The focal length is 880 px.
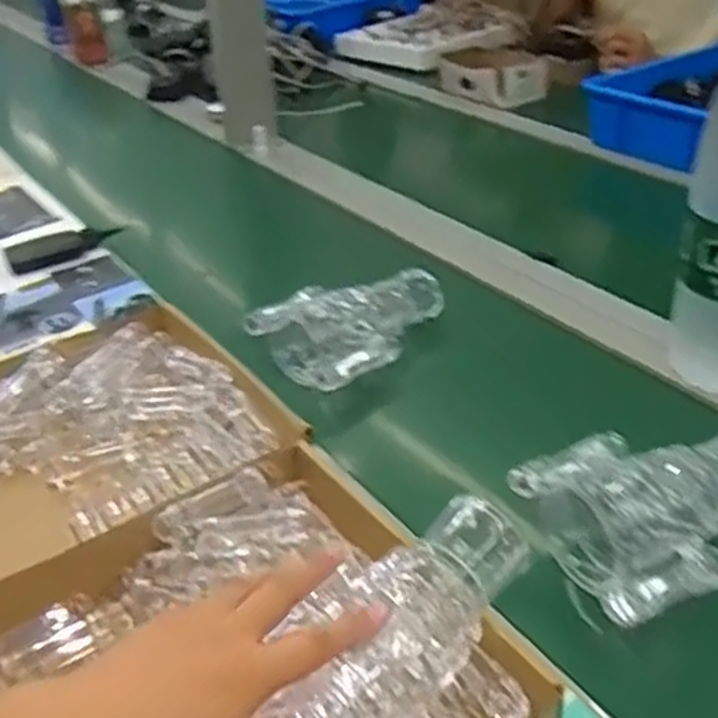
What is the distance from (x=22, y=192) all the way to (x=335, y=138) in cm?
64.3

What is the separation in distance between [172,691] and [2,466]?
0.389m

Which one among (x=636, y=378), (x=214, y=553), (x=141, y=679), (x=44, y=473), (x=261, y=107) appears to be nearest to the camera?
(x=141, y=679)

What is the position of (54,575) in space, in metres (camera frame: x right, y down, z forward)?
(-0.200, 0.142, 0.577)

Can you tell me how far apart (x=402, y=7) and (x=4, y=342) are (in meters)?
1.403

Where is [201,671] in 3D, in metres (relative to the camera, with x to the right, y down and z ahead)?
(-0.074, 0.146, 0.414)

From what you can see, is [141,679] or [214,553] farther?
[214,553]

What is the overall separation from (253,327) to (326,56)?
113.3 centimetres

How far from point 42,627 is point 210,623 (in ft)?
0.662

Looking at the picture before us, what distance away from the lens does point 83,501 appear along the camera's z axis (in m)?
0.674

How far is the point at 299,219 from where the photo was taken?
1.375 metres

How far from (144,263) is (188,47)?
73.1 cm

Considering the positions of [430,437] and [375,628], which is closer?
[375,628]

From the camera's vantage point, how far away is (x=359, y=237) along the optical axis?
126.7 centimetres

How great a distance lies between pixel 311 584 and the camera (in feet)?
1.501

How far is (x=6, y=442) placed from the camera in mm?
743

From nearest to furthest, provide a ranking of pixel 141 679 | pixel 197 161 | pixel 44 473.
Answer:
1. pixel 141 679
2. pixel 44 473
3. pixel 197 161

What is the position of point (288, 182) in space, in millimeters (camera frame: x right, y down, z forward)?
(-112, -281, 1385)

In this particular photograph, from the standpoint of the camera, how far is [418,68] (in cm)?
172.2

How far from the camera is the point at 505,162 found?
164.6 cm

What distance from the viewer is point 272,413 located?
2.217 feet

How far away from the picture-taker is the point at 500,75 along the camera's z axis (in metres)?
1.459

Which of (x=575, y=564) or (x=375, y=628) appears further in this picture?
(x=575, y=564)
